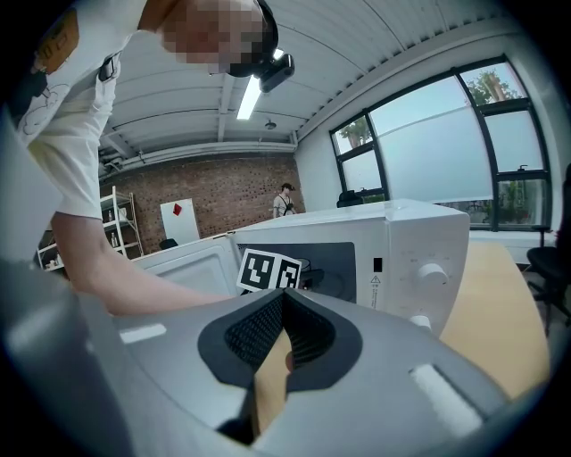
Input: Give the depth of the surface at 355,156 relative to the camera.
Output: 2.155 meters
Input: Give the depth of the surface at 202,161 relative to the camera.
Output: 2.449 meters
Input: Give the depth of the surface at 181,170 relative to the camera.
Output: 2.236 meters
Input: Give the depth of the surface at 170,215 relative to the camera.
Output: 2.113 meters
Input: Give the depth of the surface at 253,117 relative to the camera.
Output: 1.985 meters
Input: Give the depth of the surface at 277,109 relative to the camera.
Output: 1.917 meters
